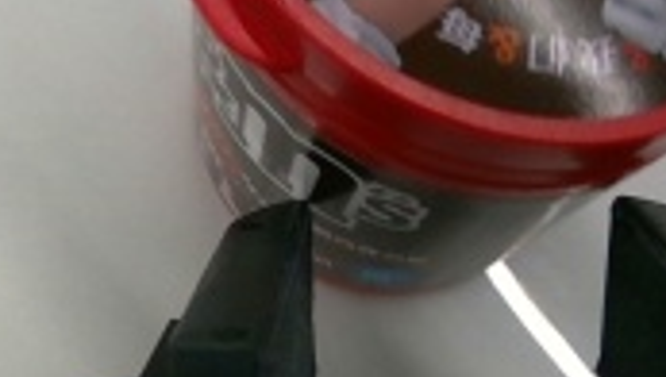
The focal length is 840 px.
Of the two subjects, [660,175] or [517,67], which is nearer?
[517,67]

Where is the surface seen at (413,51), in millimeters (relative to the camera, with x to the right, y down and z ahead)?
(8, -13, 79)

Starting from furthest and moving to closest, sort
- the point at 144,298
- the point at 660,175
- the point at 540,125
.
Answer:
the point at 660,175, the point at 144,298, the point at 540,125

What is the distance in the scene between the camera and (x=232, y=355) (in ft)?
0.223

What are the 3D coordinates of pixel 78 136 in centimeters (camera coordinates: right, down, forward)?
(-4.3, -0.9, 14.6)

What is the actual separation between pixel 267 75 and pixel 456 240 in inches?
1.42

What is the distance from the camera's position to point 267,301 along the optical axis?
75 millimetres

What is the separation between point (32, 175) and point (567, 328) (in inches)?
3.82

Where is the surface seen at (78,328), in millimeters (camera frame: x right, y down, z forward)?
(-41, 23, 138)

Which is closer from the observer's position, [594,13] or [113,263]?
[594,13]

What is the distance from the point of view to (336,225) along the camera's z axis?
0.094 metres

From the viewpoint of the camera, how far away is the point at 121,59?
0.151m

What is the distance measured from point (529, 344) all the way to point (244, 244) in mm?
79

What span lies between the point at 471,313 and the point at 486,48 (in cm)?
7.7

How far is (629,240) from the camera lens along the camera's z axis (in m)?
0.089

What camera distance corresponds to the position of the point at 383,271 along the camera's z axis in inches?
4.59

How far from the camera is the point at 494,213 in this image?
0.322 feet

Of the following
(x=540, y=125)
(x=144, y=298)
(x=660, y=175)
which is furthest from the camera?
(x=660, y=175)

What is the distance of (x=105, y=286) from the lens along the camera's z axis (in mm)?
140

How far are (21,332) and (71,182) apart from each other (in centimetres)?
2.6

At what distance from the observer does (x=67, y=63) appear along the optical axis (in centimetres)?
14.9

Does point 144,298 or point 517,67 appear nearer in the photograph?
point 517,67
